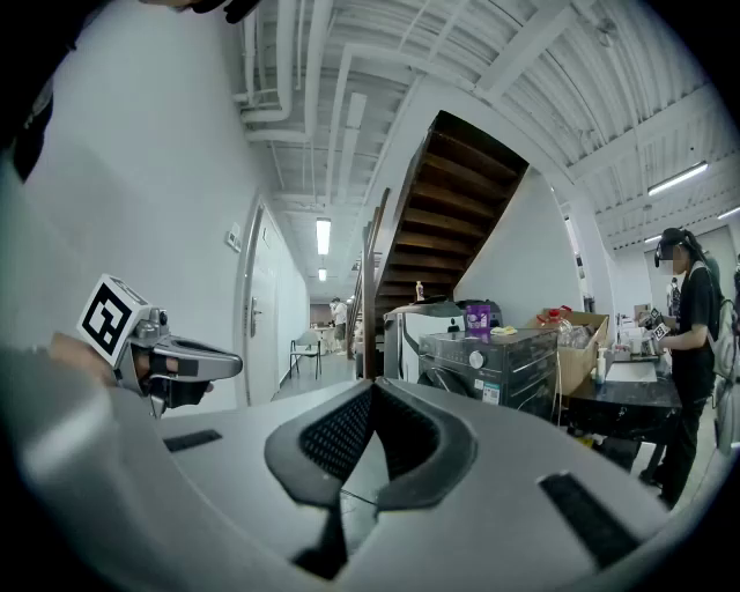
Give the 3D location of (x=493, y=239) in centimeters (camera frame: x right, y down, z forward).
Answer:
(146.6, -67.1, 185.3)

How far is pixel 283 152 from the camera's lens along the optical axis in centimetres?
136.1

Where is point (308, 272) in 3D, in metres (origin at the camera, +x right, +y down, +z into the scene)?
(-1.647, -0.567, 4.263)

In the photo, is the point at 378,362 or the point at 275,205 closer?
the point at 275,205

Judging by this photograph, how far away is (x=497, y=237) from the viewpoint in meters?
1.785

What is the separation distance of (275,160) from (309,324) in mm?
3769

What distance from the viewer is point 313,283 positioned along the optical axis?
14.820ft

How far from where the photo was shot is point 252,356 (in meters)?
1.329

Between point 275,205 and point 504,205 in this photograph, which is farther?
point 275,205

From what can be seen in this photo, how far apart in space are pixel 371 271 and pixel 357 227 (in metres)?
0.853

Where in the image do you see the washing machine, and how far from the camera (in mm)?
(491,363), 520 mm

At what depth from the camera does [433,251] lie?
83.42 inches

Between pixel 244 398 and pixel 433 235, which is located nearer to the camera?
pixel 244 398

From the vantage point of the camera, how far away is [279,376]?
2.154 metres

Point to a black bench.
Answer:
(630, 398)

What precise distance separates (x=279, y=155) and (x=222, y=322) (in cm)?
166.4

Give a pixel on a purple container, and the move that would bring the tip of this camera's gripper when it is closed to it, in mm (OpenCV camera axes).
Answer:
(476, 319), offset (683, 110, 936)

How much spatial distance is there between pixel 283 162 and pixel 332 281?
336.1 cm

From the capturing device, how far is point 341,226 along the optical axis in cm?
292.9

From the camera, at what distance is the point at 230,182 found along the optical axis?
858 mm

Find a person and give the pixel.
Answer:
(694, 337)
